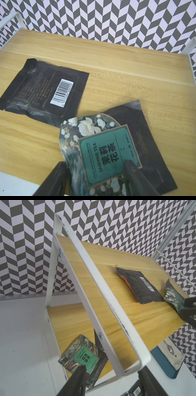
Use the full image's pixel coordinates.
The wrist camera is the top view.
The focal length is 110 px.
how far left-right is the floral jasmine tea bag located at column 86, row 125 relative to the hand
left by 2 mm
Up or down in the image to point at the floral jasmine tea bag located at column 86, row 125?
up
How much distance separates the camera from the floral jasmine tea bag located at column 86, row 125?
approx. 89 mm
